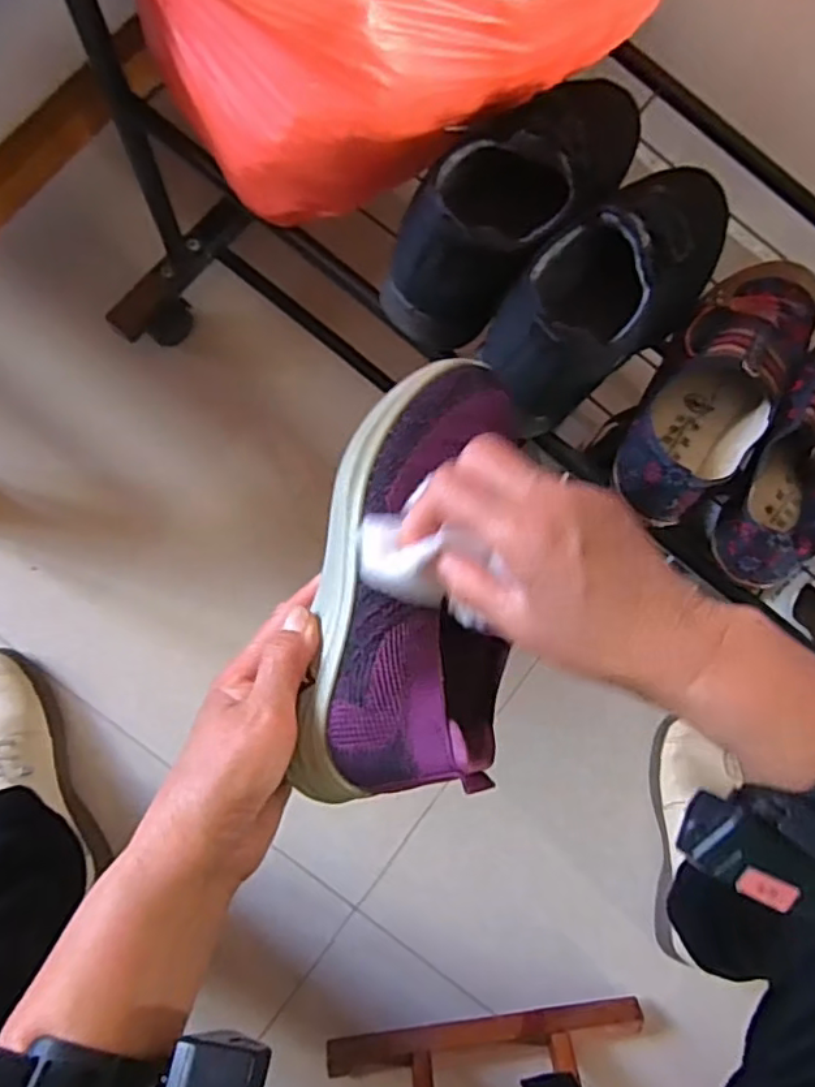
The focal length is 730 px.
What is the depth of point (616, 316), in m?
0.44
